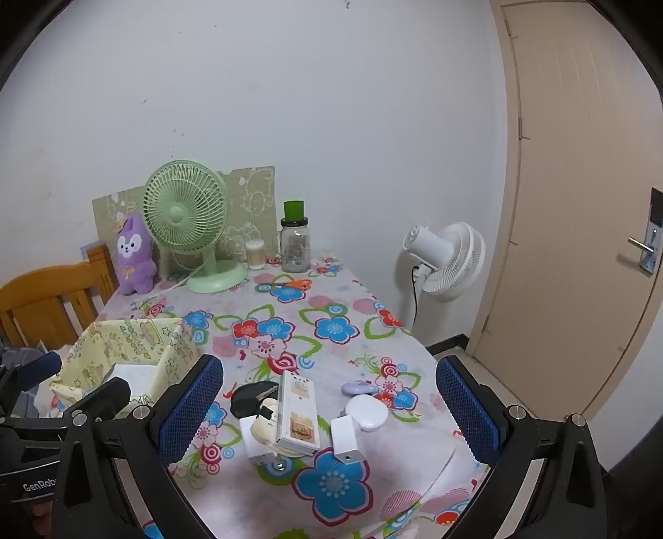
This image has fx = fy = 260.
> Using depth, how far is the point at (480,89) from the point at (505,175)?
roughly 43.5 centimeters
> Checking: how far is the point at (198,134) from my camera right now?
roughly 54.5 centimeters
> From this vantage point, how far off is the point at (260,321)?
roughly 48.2 centimeters
